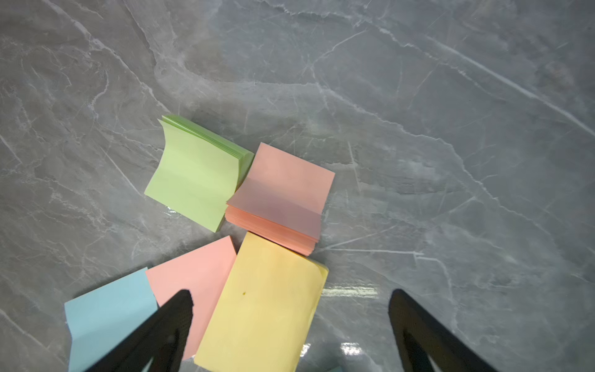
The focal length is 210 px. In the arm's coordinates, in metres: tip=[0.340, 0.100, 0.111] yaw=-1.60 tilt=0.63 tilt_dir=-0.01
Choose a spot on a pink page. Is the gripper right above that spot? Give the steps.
Pink page: at (197, 272)
Spot straight below the gripper: (293, 265)
Error right in the picture ≈ -0.085 m
Error up in the picture ≈ -0.008 m
Picture right, in the arm's axes = (cos(yaw), sin(yaw)) = (cos(-1.60), sin(-1.60)) = (-0.029, -1.000)
Picture up, in the arm's axes = (-sin(yaw), cos(yaw)) = (1.000, -0.029)
Move = error right * picture right + error up * picture up = -0.085 * (-0.029, -1.000) + (-0.008) * (1.000, -0.029) = (-0.006, 0.085) m
Target = tip + move = (0.340, 0.100) + (-0.006, 0.085) = (0.334, 0.185) m
Length of the move = sqrt((-0.006)^2 + 0.085^2) = 0.085 m
Lined up (within 0.02 m)? 0.085 >= 0.02, so no
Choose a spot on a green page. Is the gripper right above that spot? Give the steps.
Green page: at (197, 179)
Spot straight below the gripper: (293, 265)
Error right in the picture ≈ -0.090 m
Error up in the picture ≈ 0.068 m
Picture right, in the arm's axes = (cos(yaw), sin(yaw)) = (cos(-1.60), sin(-1.60)) = (-0.029, -1.000)
Picture up, in the arm's axes = (-sin(yaw), cos(yaw)) = (1.000, -0.029)
Move = error right * picture right + error up * picture up = -0.090 * (-0.029, -1.000) + 0.068 * (1.000, -0.029) = (0.071, 0.088) m
Target = tip + move = (0.340, 0.100) + (0.071, 0.088) = (0.411, 0.188) m
Length of the move = sqrt(0.071^2 + 0.088^2) = 0.113 m
Lined up (within 0.02 m)? 0.113 >= 0.02, so no
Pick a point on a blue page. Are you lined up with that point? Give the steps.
Blue page: at (104, 314)
Spot straight below the gripper: (293, 265)
Error right in the picture ≈ -0.166 m
Error up in the picture ≈ -0.043 m
Picture right, in the arm's axes = (cos(yaw), sin(yaw)) = (cos(-1.60), sin(-1.60)) = (-0.029, -1.000)
Picture up, in the arm's axes = (-sin(yaw), cos(yaw)) = (1.000, -0.029)
Move = error right * picture right + error up * picture up = -0.166 * (-0.029, -1.000) + (-0.043) * (1.000, -0.029) = (-0.038, 0.167) m
Target = tip + move = (0.340, 0.100) + (-0.038, 0.167) = (0.302, 0.267) m
Length of the move = sqrt((-0.038)^2 + 0.167^2) = 0.171 m
Lined up (within 0.02 m)? 0.171 >= 0.02, so no
